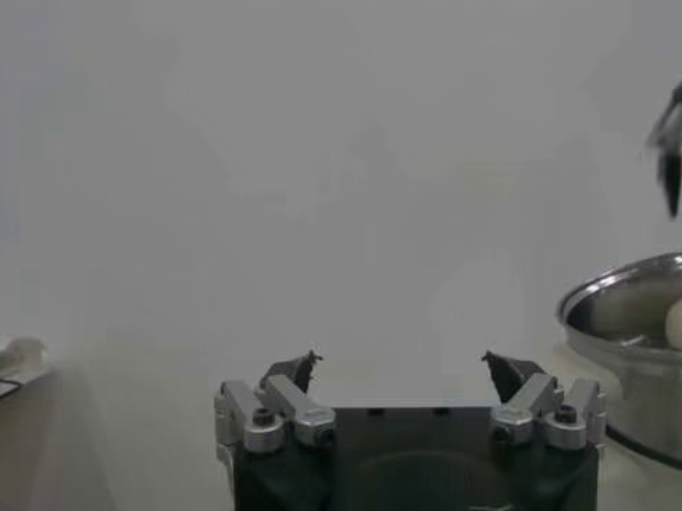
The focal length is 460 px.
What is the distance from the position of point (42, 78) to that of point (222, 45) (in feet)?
0.785

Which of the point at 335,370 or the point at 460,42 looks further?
the point at 335,370

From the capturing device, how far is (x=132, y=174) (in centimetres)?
62.8

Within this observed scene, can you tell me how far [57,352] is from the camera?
0.665 meters

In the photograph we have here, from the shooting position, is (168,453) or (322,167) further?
(168,453)

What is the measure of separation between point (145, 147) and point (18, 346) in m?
0.307

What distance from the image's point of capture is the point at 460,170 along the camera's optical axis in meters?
0.599

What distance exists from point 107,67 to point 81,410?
1.551 feet

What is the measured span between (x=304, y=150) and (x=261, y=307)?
221mm

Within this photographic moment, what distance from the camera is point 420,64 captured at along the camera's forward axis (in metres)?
0.587

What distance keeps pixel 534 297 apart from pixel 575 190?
0.510ft

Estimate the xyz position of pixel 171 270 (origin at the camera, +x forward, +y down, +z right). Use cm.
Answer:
(64.1, 2.0, -22.9)

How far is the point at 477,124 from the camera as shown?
591 mm

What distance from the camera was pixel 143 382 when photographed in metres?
0.664

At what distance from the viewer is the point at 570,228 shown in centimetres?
59.8

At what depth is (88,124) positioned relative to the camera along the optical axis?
2.048 ft

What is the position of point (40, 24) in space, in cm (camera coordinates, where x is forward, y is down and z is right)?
(61.3, -29.5, -38.2)

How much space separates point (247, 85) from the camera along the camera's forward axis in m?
0.605

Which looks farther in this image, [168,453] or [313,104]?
[168,453]

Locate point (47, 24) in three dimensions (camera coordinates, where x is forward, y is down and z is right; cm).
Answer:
(61.2, -29.5, -37.4)

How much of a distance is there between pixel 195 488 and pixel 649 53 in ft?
2.852
